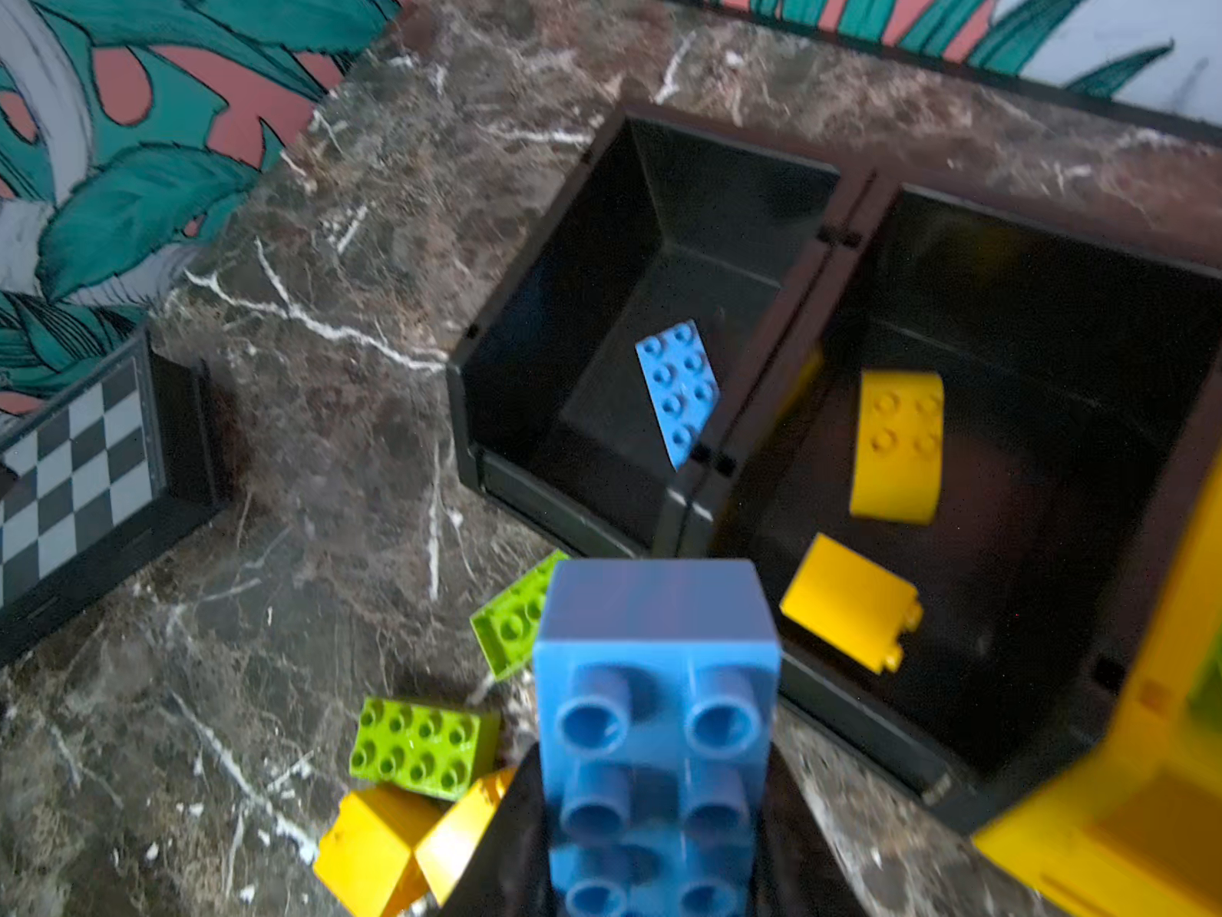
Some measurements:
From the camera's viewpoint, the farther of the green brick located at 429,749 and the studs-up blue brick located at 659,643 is the green brick.
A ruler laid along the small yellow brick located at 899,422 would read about 59mm.
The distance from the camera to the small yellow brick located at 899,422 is 215mm.
